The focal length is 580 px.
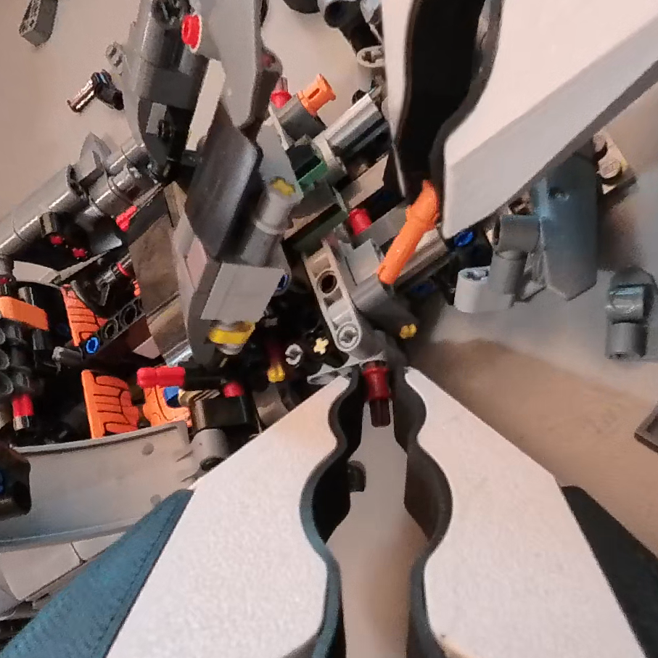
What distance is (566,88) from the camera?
87 mm

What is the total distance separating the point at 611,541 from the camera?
0.077 metres

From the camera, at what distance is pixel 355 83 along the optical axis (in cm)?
20.5

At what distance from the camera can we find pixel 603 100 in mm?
87

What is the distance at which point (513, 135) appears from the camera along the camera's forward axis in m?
0.098

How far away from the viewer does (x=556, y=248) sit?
0.129 m

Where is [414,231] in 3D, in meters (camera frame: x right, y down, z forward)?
(0.020, -0.020, 0.132)

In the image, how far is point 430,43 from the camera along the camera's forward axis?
10.9cm

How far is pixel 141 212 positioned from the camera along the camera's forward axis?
0.577 ft

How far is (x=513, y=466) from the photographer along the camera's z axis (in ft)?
0.307

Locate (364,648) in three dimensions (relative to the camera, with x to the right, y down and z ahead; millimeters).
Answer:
(9, 84, 140)
